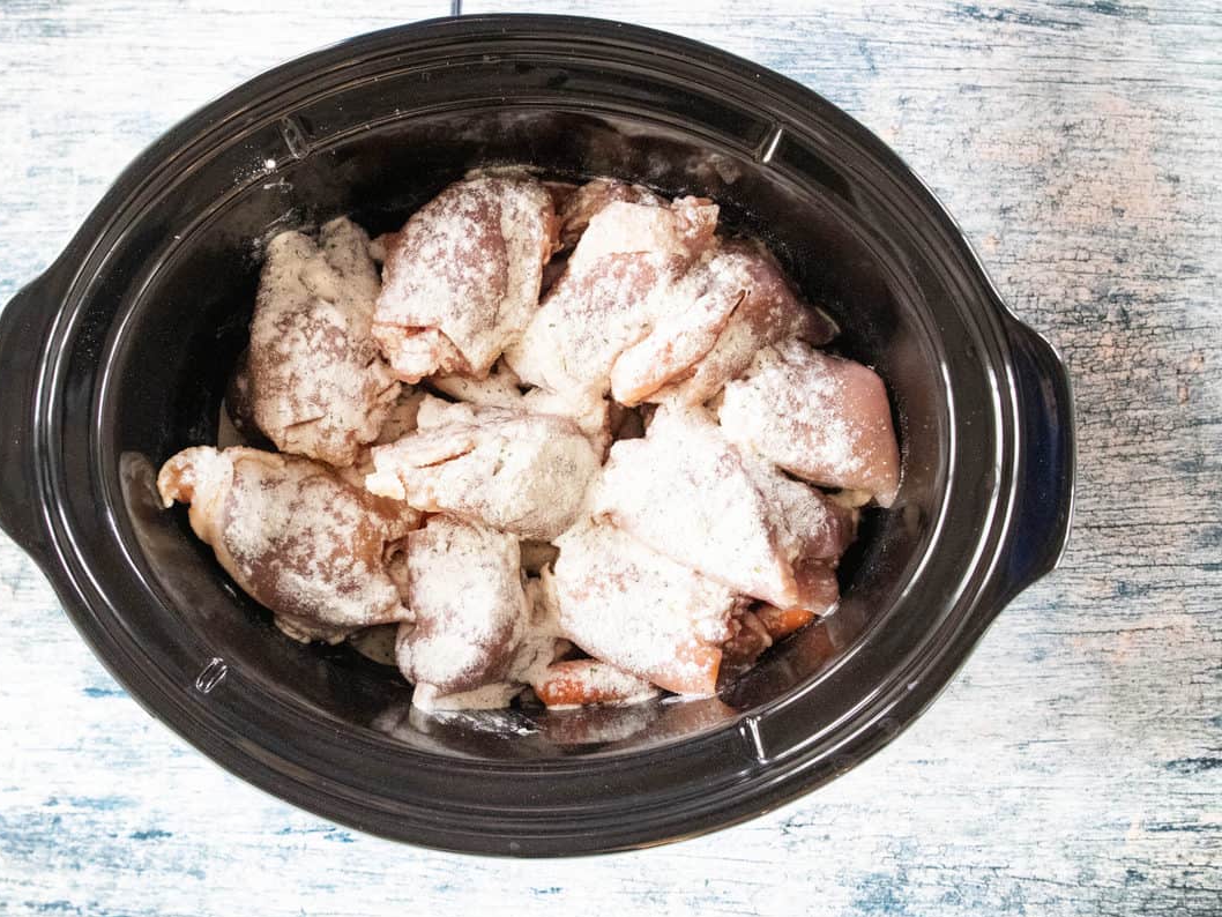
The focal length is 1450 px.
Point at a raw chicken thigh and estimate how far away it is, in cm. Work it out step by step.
Pixel: (292, 537)
Endpoints: (173, 457), (409, 616)
Size in the image = sqrt((409 - 173)**2 + (616 - 457)**2) = 285 px
Actual size ~ 10.6 cm
Depth = focal length * actual size / size in the image = 1450 * 10.6 / 285 = 53.9 cm
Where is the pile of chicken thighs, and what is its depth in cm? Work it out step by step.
Pixel: (541, 448)
Endpoints: (180, 453), (895, 453)
Size in the image = 895 - 180 = 715 px
Actual size ~ 27.0 cm
Depth = focal length * actual size / size in the image = 1450 * 27.0 / 715 = 54.8 cm
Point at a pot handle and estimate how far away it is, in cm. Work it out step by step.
Pixel: (1040, 462)
Endpoints: (1030, 583), (1042, 337)
Size in the image = sqrt((1042 - 1030)**2 + (583 - 337)**2) = 246 px
Actual size ~ 8.6 cm
Depth = focal length * actual size / size in the image = 1450 * 8.6 / 246 = 50.7 cm
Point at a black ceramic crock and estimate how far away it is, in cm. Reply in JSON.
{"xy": [375, 165], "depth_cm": 54.9}
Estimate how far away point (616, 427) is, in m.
0.569
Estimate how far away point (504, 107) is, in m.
0.525
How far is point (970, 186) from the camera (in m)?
0.622
